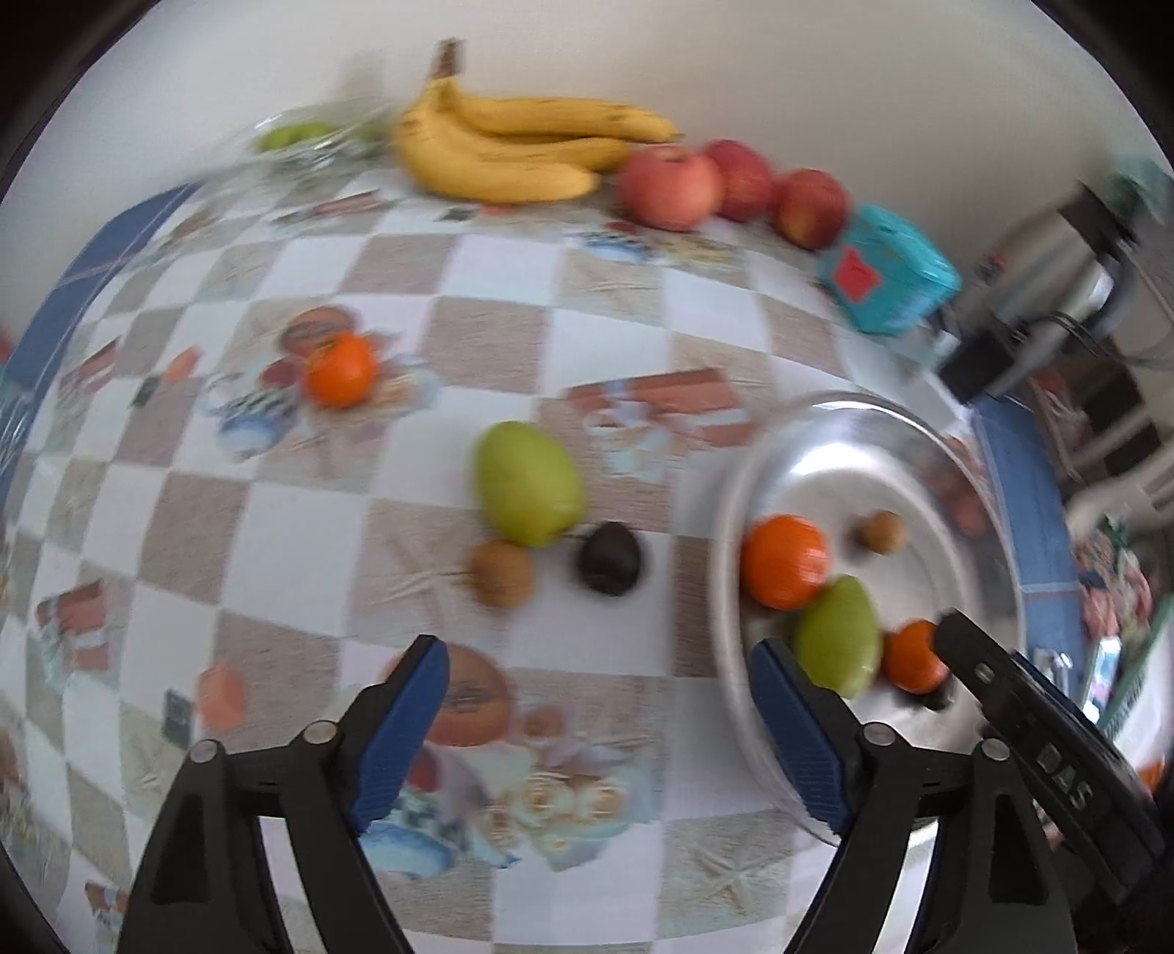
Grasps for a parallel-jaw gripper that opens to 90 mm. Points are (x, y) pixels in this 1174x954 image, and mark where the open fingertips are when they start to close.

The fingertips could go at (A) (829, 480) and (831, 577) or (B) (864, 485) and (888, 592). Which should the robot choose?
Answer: B

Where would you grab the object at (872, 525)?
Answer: [[857, 499], [889, 575]]

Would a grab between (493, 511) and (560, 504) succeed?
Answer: No

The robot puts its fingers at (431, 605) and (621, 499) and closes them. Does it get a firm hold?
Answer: No

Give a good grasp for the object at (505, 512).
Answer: [[445, 514], [603, 522]]

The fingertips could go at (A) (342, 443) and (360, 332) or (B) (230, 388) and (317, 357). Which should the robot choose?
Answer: A

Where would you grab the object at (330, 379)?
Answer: [[293, 413], [398, 357]]

